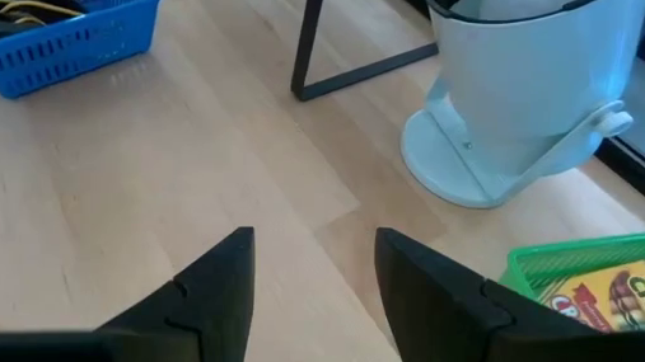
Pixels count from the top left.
Q: Give the vertical distance between the gripper's pointing direction and the green basket located at (542, 264) in the hand-mounted camera view.
Options: 82 millimeters up | 82 millimeters down
A: 82 millimeters down
Q: For a straight-on approach to the blue basket located at (27, 61), what lateral and vertical repositioning does the gripper need first?
Options: 196 millimeters to the right, then 29 millimeters up | 196 millimeters to the left, then 29 millimeters up | 196 millimeters to the left, then 29 millimeters down | 196 millimeters to the right, then 29 millimeters down
A: 196 millimeters to the left, then 29 millimeters up
Q: tcp to the green basket located at (542, 264) along the approach axis, how far
Options: 56 millimeters | 117 millimeters
A: 117 millimeters
Q: what sideways move puts the gripper in line with the green basket located at (542, 264)?
Options: 146 millimeters to the left | 146 millimeters to the right
A: 146 millimeters to the right
